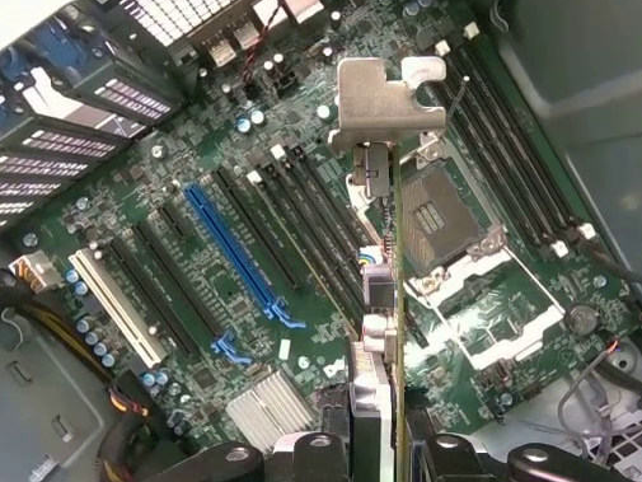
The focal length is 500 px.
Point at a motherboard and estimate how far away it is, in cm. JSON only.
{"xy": [209, 249], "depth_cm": 32.2}
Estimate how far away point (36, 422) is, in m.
0.261
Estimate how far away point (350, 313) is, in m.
0.326
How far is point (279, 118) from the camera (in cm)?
31.3
